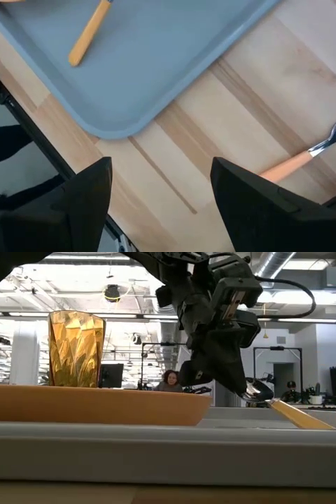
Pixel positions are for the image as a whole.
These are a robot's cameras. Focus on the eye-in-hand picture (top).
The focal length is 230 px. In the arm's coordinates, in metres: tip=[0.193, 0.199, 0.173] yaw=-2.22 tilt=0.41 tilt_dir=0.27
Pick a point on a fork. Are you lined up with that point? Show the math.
Fork: pixel (317, 149)
Going straight down, the gripper lands at: (199, 127)
Gap right in the image ~ 0.126 m
Gap up in the image ~ -0.020 m
Image right, in the arm's axes = (cos(yaw), sin(yaw)) = (cos(-2.22), sin(-2.22)) = (-0.605, -0.797)
Image up, in the arm's axes = (-sin(yaw), cos(yaw)) = (0.797, -0.605)
Move = gap right * image right + gap up * image up = 0.126 * (-0.605, -0.797) + (-0.020) * (0.797, -0.605) = (-0.092, -0.088) m
Goal = tip + move = (0.193, 0.199) + (-0.092, -0.088) = (0.101, 0.111) m
Distance to move = sqrt((-0.092)**2 + (-0.088)**2) = 0.127 m
Lined up (within 0.02 m)? 0.127 >= 0.02, so no
